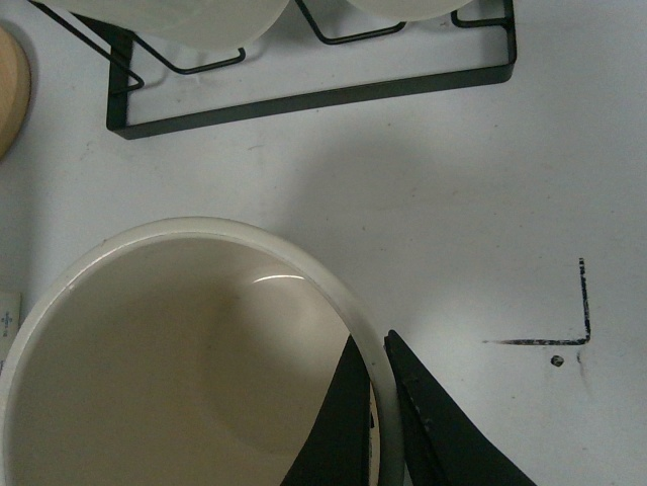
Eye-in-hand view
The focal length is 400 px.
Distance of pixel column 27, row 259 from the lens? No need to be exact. 26 cm.
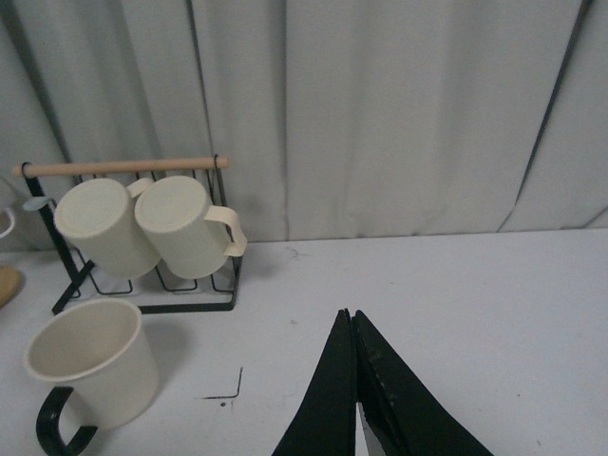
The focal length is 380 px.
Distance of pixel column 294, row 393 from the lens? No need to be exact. 37 cm.
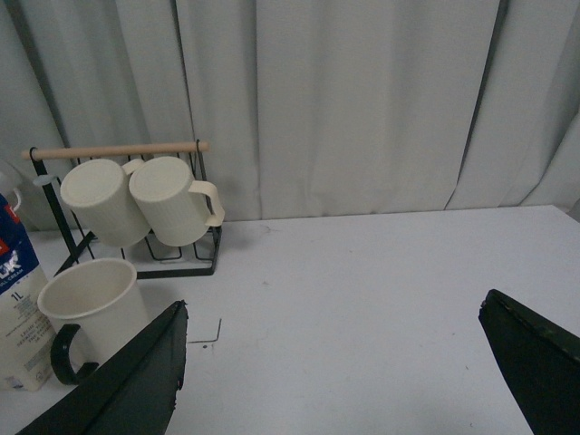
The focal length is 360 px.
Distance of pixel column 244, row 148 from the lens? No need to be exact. 55 cm.
